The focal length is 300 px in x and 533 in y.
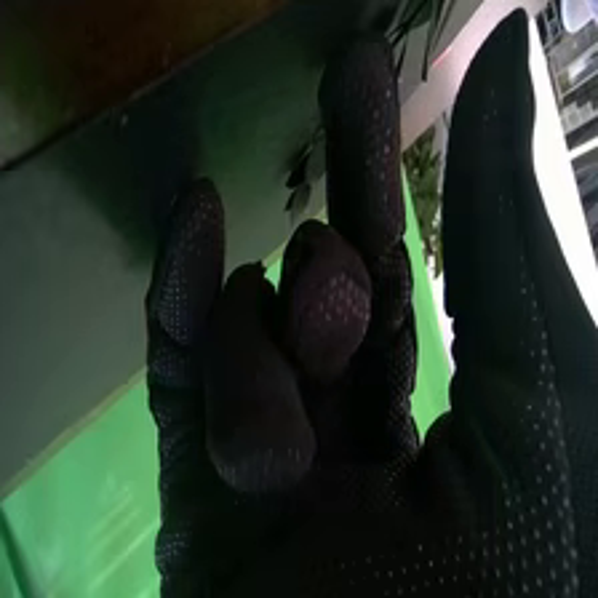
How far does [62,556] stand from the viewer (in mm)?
1092

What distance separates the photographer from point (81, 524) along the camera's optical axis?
3.657 ft

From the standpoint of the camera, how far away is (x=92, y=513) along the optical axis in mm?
1124

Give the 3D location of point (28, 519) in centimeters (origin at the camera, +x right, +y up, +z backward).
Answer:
(-98.0, -44.8, -107.3)

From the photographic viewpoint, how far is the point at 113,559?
44.36 inches

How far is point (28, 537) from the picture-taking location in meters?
1.070

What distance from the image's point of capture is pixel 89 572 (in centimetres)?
110.7

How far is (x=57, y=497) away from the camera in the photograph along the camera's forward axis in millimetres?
1101

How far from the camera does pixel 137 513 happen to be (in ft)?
3.766

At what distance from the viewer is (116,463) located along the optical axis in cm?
115.0

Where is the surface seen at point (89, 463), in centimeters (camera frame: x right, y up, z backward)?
(-80.5, -35.4, -113.2)

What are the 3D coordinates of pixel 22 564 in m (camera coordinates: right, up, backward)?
(-0.985, -0.531, -1.060)
